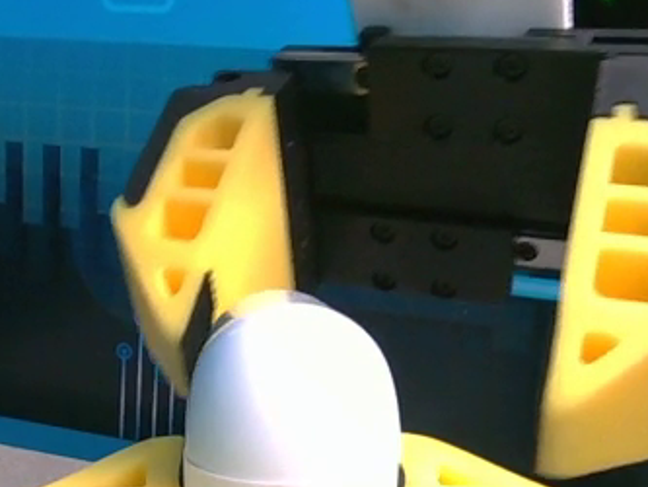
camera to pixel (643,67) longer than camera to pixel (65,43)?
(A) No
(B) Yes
(A)
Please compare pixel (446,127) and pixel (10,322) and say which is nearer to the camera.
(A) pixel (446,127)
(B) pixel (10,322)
(A)
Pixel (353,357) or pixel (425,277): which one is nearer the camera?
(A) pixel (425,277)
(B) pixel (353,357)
(B)
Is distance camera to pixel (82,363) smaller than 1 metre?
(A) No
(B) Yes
(B)
